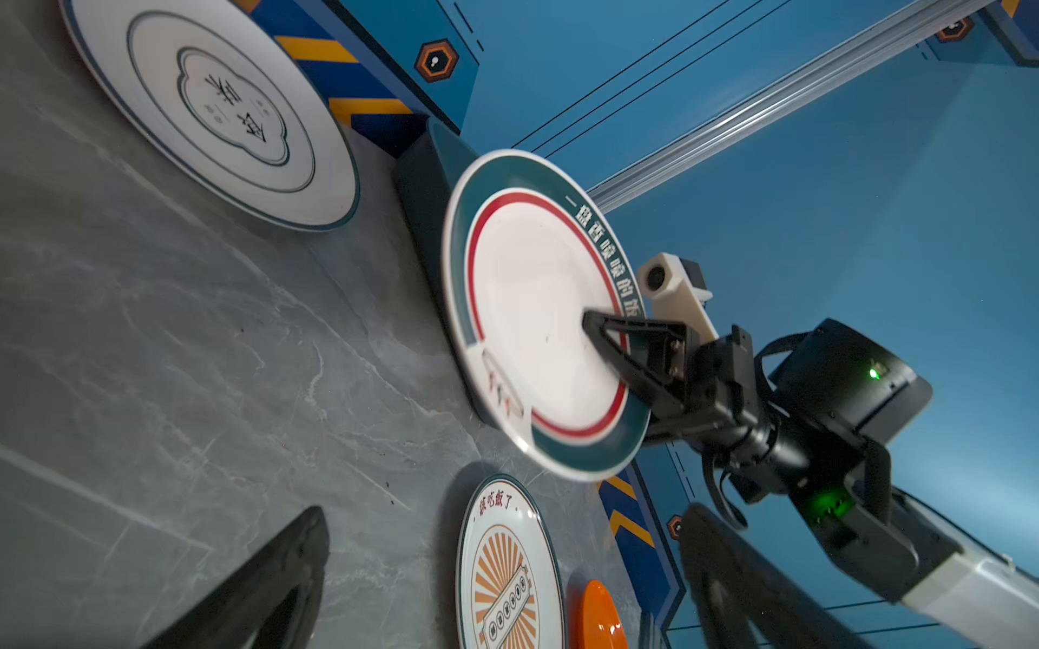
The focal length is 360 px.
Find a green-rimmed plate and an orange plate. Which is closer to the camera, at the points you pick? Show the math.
Green-rimmed plate: at (536, 264), depth ≈ 21.7 cm
Orange plate: at (600, 627), depth ≈ 44.3 cm
Depths: 21.7 < 44.3
Closer to the camera: green-rimmed plate
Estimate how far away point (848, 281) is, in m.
0.600
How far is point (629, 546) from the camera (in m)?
0.707
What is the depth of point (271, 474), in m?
0.191
